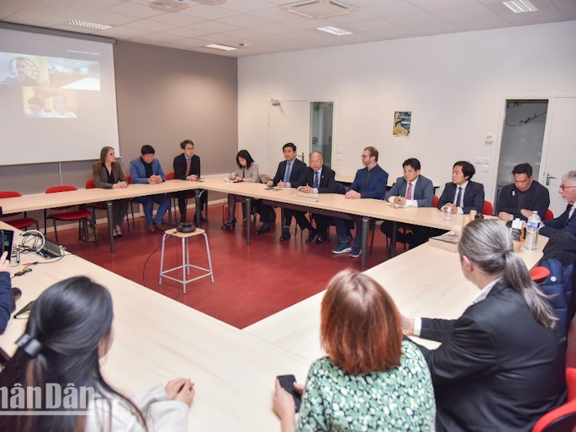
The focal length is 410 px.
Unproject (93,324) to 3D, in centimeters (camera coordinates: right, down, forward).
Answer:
(-49, 27, 103)

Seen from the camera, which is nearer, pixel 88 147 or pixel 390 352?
pixel 390 352

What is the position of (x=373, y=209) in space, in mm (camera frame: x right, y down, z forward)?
(971, -75, 4695)

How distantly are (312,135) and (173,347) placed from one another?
6.55m

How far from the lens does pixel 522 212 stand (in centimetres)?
414

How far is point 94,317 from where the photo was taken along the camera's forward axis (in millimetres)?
1035

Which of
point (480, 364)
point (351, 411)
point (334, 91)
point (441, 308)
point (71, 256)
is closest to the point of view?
point (351, 411)

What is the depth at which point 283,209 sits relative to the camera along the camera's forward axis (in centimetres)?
611

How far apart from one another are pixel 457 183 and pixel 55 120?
18.6ft

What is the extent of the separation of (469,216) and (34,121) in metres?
5.88

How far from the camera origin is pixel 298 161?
21.2 ft

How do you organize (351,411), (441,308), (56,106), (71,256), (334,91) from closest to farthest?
(351,411)
(441,308)
(71,256)
(56,106)
(334,91)

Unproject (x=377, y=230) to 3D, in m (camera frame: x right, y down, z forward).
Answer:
(1.47, 0.24, 6.79)

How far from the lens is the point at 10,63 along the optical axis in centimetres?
551

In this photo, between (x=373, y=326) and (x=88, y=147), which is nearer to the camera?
(x=373, y=326)

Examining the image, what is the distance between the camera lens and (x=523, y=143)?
6333 mm

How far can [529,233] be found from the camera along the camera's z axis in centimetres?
336

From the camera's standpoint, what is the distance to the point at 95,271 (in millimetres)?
2688

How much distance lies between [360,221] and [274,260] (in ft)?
3.96

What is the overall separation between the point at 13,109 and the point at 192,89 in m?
3.11

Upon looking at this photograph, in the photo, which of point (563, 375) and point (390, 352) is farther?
point (563, 375)

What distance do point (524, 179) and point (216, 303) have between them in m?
3.41

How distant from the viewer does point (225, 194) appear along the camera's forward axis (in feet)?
29.4
